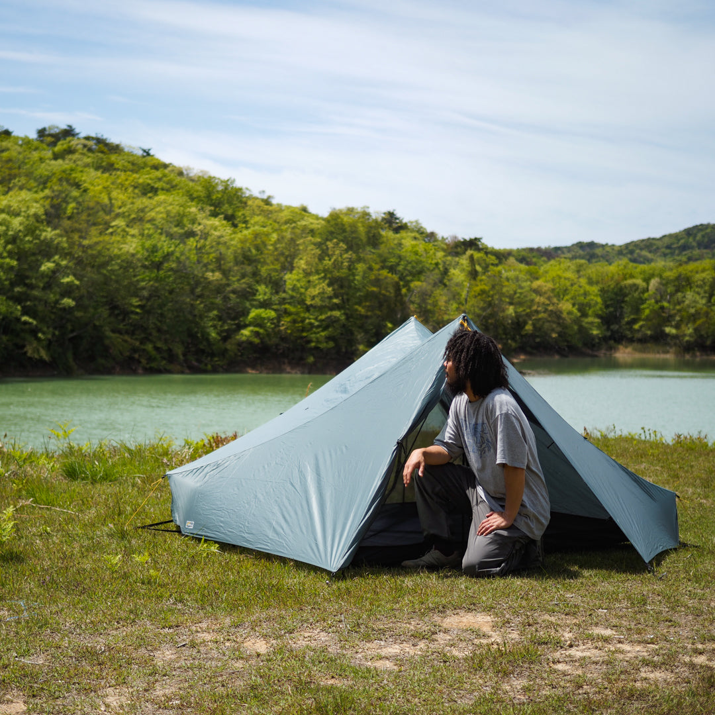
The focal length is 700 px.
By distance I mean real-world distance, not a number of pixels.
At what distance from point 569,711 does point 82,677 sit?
1835 mm

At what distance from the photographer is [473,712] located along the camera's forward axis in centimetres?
244

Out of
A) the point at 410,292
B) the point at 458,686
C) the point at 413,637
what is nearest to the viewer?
the point at 458,686

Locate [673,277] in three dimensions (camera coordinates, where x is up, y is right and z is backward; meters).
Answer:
(8.97, 35.25, -77.62)

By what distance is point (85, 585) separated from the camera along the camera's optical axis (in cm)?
389

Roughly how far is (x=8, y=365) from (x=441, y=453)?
118 feet

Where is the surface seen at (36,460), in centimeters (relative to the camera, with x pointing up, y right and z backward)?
(-111, -345, -750)

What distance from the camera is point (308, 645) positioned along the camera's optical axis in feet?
10.1

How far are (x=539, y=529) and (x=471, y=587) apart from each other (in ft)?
1.78

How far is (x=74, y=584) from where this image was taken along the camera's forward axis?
3.91 meters

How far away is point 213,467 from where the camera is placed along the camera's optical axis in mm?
5055

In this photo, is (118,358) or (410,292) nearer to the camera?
(118,358)

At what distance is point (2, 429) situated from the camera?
60.3 ft

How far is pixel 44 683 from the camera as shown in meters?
2.65

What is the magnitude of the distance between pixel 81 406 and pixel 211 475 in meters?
21.3

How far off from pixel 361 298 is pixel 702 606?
47.9 m

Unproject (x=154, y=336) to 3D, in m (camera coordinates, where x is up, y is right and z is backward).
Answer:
(1.28, -12.42, -42.59)

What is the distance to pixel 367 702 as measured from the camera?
252cm

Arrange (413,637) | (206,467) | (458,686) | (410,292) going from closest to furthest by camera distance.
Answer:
(458,686) → (413,637) → (206,467) → (410,292)

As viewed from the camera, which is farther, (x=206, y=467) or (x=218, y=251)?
(x=218, y=251)

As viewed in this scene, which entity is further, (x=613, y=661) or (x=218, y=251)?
(x=218, y=251)

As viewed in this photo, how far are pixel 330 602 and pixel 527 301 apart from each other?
2474 inches

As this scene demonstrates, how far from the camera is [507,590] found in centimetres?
377
